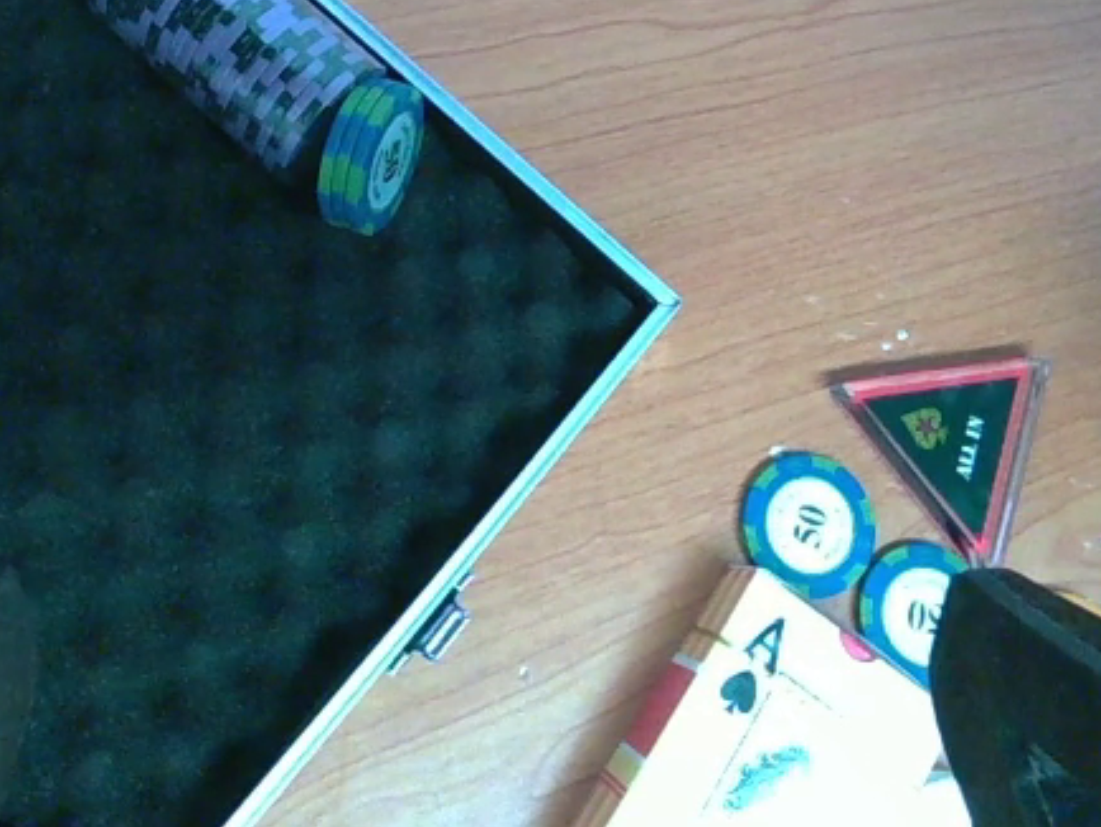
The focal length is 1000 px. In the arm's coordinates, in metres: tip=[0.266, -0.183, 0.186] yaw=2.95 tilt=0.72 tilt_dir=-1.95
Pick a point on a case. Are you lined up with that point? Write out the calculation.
Case: at (3, 318)
Spot straight below the gripper: (381, 580)
Gap right in the picture ≈ -0.096 m
Gap up in the picture ≈ 0.063 m
Picture right, in the arm's axes = (cos(yaw), sin(yaw)) = (cos(2.95), sin(2.95)) = (-0.982, 0.190)
Picture up, in the arm's axes = (-sin(yaw), cos(yaw)) = (-0.190, -0.982)
Move = gap right × picture right + gap up × picture up = -0.096 × (-0.982, 0.190) + 0.063 × (-0.190, -0.982) = (0.082, -0.080) m
Goal = tip + move = (0.266, -0.183) + (0.082, -0.080) = (0.348, -0.263) m
Distance to move = √(0.082² + (-0.080)²) = 0.115 m
Lined up (within 0.02 m)? 0.115 ≥ 0.02, so no
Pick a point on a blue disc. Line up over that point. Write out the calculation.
Blue disc: at (807, 511)
Spot straight below the gripper: (381, 580)
Gap right in the picture ≈ 0.121 m
Gap up in the picture ≈ 0.017 m
Picture right, in the arm's axes = (cos(yaw), sin(yaw)) = (cos(2.95), sin(2.95)) = (-0.982, 0.190)
Picture up, in the arm's axes = (-sin(yaw), cos(yaw)) = (-0.190, -0.982)
Move = gap right × picture right + gap up × picture up = 0.121 × (-0.982, 0.190) + 0.017 × (-0.190, -0.982) = (-0.122, 0.006) m
Goal = tip + move = (0.266, -0.183) + (-0.122, 0.006) = (0.144, -0.177) m
Distance to move = √((-0.122)² + 0.006²) = 0.122 m
Lined up before the move (within 0.02 m)? 0.122 ≥ 0.02, so no
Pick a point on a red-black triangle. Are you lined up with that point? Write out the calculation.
Red-black triangle: at (950, 422)
Spot straight below the gripper: (381, 580)
Gap right in the picture ≈ 0.168 m
Gap up in the picture ≈ 0.044 m
Picture right, in the arm's axes = (cos(yaw), sin(yaw)) = (cos(2.95), sin(2.95)) = (-0.982, 0.190)
Picture up, in the arm's axes = (-sin(yaw), cos(yaw)) = (-0.190, -0.982)
Move = gap right × picture right + gap up × picture up = 0.168 × (-0.982, 0.190) + 0.044 × (-0.190, -0.982) = (-0.173, -0.011) m
Goal = tip + move = (0.266, -0.183) + (-0.173, -0.011) = (0.093, -0.194) m
Distance to move = √((-0.173)² + (-0.011)²) = 0.173 m
Lined up (within 0.02 m)? 0.173 ≥ 0.02, so no
